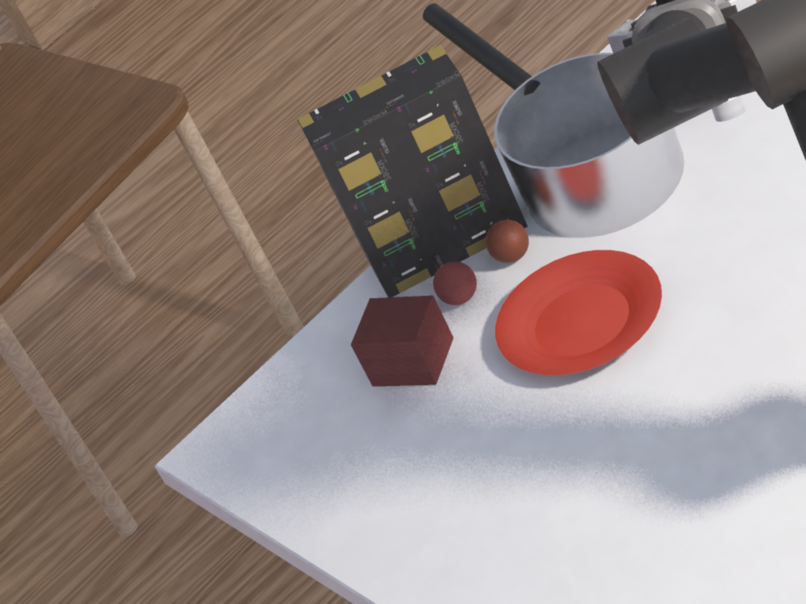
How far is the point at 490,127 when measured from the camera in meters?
3.72

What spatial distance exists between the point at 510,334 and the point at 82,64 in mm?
1229

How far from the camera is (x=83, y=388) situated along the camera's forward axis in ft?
11.87

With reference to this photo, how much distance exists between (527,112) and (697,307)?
0.31m

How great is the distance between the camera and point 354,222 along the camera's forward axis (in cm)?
238.3

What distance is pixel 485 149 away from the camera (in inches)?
93.84

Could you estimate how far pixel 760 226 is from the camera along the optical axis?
233.2cm

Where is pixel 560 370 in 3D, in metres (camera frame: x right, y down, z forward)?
(0.145, 0.063, 2.267)

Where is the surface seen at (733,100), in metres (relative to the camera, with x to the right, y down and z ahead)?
(0.310, -0.189, 2.301)

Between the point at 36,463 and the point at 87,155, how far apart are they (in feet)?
1.79

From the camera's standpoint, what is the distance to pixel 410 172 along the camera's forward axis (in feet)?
7.78

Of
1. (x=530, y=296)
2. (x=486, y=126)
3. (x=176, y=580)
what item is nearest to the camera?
(x=530, y=296)

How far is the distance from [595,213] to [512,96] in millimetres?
160

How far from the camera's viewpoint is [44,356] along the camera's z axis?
3.71 m

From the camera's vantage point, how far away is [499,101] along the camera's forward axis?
3758 mm

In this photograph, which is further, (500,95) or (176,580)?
(500,95)

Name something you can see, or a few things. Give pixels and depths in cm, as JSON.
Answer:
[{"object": "ball", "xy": [507, 241], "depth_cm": 239.3}, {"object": "box", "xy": [412, 169], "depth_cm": 237.0}]

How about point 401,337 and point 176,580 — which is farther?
point 176,580
